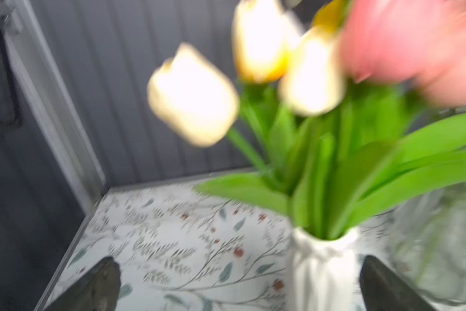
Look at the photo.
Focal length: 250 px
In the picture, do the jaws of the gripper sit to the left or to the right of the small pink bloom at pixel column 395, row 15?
left

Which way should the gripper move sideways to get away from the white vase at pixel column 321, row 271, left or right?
left

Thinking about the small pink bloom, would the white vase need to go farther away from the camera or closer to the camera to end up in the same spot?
closer

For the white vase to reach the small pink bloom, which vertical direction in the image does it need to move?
up

